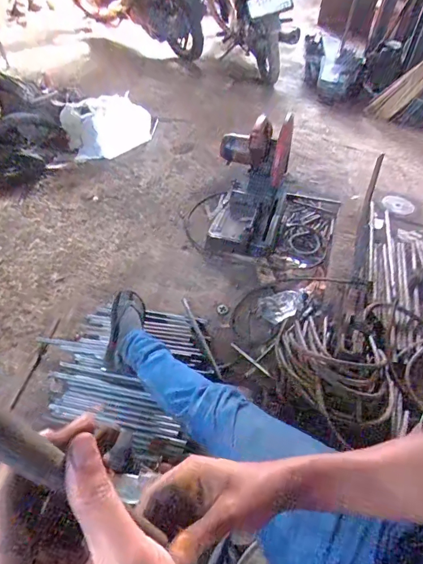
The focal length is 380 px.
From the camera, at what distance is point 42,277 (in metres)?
1.363

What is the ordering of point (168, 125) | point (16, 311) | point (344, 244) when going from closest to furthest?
point (16, 311), point (344, 244), point (168, 125)

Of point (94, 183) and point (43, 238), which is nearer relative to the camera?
point (43, 238)

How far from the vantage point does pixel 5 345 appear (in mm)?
1154

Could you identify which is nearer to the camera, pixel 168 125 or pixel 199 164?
pixel 199 164

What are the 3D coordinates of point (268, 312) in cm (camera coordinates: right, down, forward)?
(18.8, 10.1, 125.7)

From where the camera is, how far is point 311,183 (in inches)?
72.11

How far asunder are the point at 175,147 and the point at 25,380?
1465mm

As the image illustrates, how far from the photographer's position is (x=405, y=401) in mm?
1066

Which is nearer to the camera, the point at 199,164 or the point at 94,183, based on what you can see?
the point at 94,183

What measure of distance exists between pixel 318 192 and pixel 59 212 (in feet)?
3.806

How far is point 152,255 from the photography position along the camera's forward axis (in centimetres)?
142.9

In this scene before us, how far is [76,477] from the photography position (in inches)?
6.66

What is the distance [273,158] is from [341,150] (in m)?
0.856

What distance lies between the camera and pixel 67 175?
184.8 centimetres

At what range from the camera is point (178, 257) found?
1422 millimetres

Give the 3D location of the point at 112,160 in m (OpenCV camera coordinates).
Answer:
(-0.498, -0.613, 1.959)

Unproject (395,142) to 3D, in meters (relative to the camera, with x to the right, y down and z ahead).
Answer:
(1.049, -0.794, 2.176)

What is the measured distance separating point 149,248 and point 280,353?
2.161 feet

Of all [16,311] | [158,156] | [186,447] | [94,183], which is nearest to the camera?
[186,447]

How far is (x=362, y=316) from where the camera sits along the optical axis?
1241 millimetres

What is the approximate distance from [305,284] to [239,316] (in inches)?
11.43

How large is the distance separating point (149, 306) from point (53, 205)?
2.501 feet
